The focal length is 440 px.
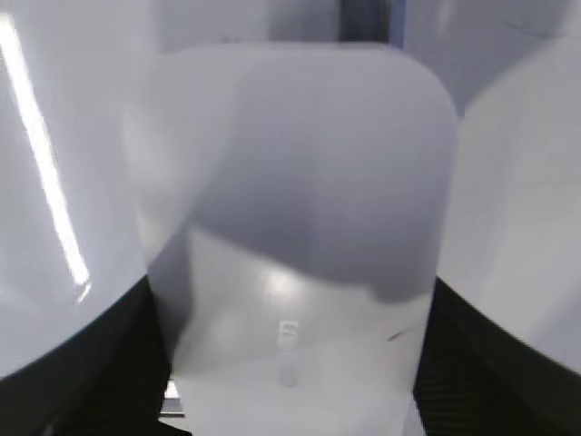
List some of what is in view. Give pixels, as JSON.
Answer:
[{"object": "smooth white plastic eraser", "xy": [300, 209]}]

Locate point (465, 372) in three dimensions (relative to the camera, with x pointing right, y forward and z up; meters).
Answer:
(0.032, 0.083, -0.032)

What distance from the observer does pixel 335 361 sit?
4.05 inches

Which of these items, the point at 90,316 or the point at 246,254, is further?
the point at 90,316

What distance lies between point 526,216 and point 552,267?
1.18 inches

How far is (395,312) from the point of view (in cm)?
10.1

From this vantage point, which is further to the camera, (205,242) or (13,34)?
(13,34)

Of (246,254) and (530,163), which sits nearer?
(246,254)

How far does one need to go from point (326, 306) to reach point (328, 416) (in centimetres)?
2.9

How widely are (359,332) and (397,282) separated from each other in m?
0.014

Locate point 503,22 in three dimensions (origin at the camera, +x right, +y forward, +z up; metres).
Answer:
(0.065, 0.139, 0.055)

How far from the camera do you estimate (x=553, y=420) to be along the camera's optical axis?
0.060m

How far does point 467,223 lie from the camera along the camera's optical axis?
176 millimetres

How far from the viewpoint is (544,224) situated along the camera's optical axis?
0.576 feet

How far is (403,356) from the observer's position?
4.10 inches

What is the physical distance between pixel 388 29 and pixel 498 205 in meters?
0.080

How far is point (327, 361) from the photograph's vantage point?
103 mm

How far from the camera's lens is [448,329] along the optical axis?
0.089 m
